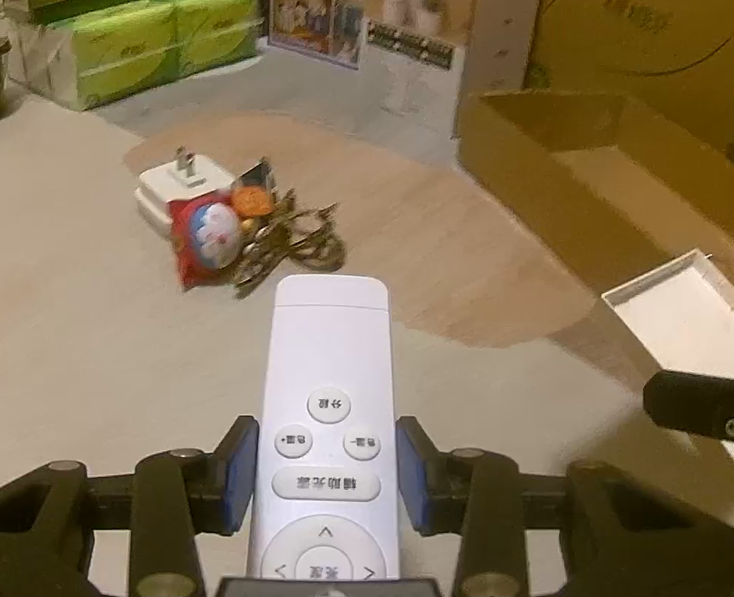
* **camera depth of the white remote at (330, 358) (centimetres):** 16
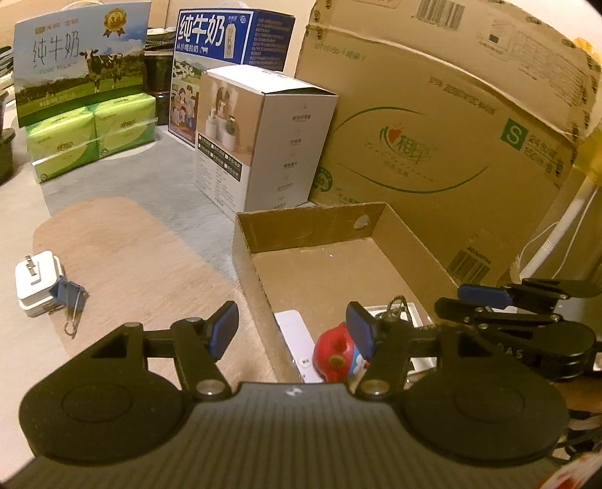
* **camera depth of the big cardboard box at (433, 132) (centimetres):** 29
